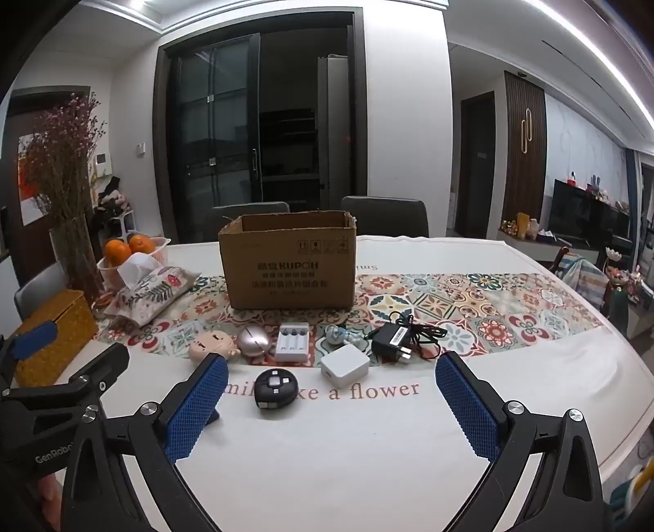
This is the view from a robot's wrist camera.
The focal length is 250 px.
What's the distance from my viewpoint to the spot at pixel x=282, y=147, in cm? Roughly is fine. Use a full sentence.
From where the picture was taken, the spot at pixel x=282, y=147 is about 171 cm away.
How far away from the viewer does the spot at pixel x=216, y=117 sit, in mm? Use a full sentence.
The estimated depth of the spot at pixel x=216, y=117 from the camera is 1375 mm.
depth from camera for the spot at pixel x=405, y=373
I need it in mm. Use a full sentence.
The spot at pixel x=405, y=373 has a depth from the camera of 315 mm.
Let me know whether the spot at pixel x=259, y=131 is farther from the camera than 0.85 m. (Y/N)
Y
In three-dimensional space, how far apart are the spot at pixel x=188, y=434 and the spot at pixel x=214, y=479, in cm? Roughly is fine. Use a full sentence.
A straight line from the spot at pixel x=188, y=434 to the spot at pixel x=214, y=479 would be 20 cm long.
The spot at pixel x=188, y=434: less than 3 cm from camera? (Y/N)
N
